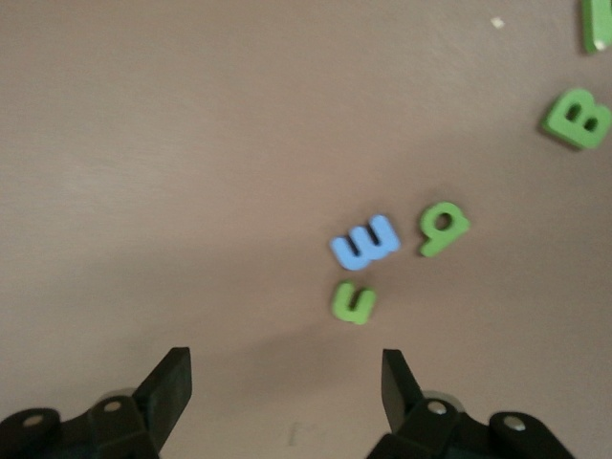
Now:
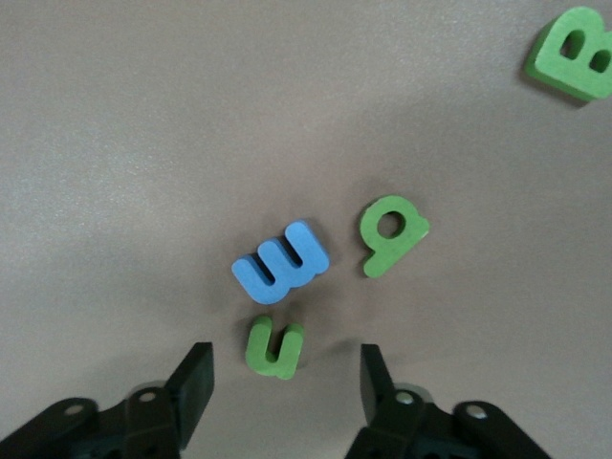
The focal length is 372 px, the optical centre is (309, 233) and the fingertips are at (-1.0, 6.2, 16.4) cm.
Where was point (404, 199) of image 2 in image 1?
[453, 205]
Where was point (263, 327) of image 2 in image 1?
[347, 285]
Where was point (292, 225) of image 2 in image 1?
[374, 217]
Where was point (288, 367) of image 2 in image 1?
[363, 315]
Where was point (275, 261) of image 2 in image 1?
[361, 240]
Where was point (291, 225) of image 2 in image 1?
[374, 217]
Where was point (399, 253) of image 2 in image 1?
[448, 241]
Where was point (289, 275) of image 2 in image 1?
[370, 251]
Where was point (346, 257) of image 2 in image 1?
[411, 241]
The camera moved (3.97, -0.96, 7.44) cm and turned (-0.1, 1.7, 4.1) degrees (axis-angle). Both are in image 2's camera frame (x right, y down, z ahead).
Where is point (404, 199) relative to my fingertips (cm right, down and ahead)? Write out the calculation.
Match in image 1: (453, 205)
Lens distortion: small
Without the rotation = (453, 205) rotated by (0.1, -1.7, -4.1) degrees = (438, 195)
Parallax in x = 438 - 404 = 34 px
Pixels from centre = 438 - 309 = 129 px
Depth = (focal length · move right - pixels from centre · move ahead) / parallax = (372 · 3.97 - 129 · 7.44) / 34 = (1476.84 - 959.76) / 34 = 517.08 / 34 = 15.2 cm
Right of the camera = (x - centre x) · depth / focal length = (404 - 309) · 15.2 / 372 = 3.9 cm
Down from the camera = (y - centre y) · depth / focal length = (199 - 233) · 15.2 / 372 = -1.4 cm
From the fingertips = (right, down, depth) - fingertips = (3.9, -1.4, 15.2) - (-1.0, 6.2, 16.4) = (4.9, -7.6, -1.2) cm
Between the fingers? no
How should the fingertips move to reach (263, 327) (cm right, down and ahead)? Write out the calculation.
Match in image 1: (347, 285)
Lens distortion: small
Without the rotation = (347, 285) rotated by (0.1, -1.7, -4.1) degrees = (339, 282)
Parallax in x = 339 - 263 = 76 px
Pixels from centre = 339 - 309 = 30 px
Depth = (focal length · move right - pixels from centre · move ahead) / parallax = (372 · 3.97 - 30 · 7.44) / 76 = (1476.84 - 223.2) / 76 = 1253.64 / 76 = 16.5 cm
Right of the camera = (x - centre x) · depth / focal length = (263 - 309) · 16.5 / 372 = -2.0 cm
Down from the camera = (y - centre y) · depth / focal length = (327 - 233) · 16.5 / 372 = 4.2 cm
From the fingertips = (right, down, depth) - fingertips = (-2.0, 4.2, 16.5) - (-1.0, 6.2, 16.4) = (-1.0, -2.0, 0.1) cm
Between the fingers? no
